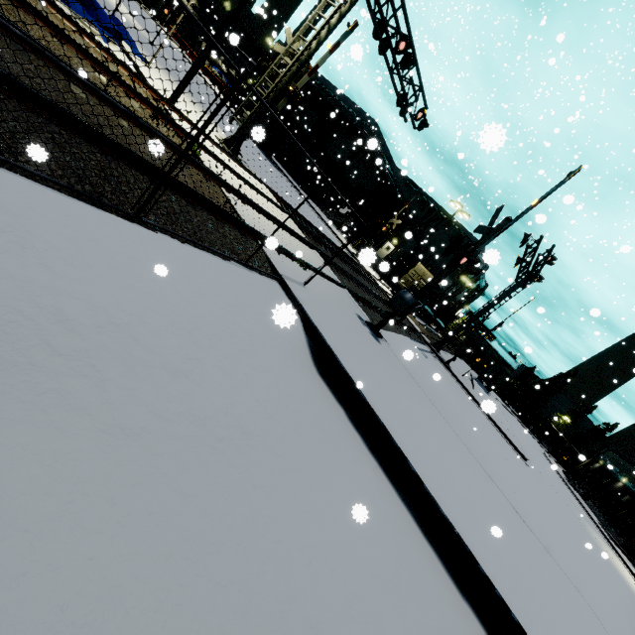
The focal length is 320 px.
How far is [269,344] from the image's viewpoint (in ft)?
15.5

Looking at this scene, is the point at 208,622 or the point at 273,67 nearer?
the point at 208,622

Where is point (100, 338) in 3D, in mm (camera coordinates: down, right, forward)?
(176, -1790, 2621)

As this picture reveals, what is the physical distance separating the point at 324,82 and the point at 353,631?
1848 inches

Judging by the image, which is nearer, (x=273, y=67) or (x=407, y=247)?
(x=273, y=67)

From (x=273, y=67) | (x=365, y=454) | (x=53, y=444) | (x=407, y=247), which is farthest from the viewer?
(x=407, y=247)

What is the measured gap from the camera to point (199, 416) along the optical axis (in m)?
2.99

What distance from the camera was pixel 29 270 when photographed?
2.43 meters

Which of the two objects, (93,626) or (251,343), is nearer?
(93,626)

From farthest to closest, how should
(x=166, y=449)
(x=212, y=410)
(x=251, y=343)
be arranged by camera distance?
(x=251, y=343), (x=212, y=410), (x=166, y=449)

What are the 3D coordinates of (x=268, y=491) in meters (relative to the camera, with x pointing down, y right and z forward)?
(1.69, -0.48, 3.09)

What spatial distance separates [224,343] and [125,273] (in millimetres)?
1268

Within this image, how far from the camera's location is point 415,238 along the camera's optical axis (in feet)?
199

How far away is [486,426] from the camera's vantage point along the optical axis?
1884cm

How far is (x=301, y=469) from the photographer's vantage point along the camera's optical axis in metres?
3.68

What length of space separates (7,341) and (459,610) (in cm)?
580

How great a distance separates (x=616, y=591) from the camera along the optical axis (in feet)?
44.6

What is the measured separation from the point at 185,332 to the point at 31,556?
204 centimetres

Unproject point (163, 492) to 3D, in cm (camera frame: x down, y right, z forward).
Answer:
(128, -113, 232)

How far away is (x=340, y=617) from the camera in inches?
107

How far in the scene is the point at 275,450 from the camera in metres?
3.56

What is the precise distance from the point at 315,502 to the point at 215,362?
6.15ft

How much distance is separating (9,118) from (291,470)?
467 cm
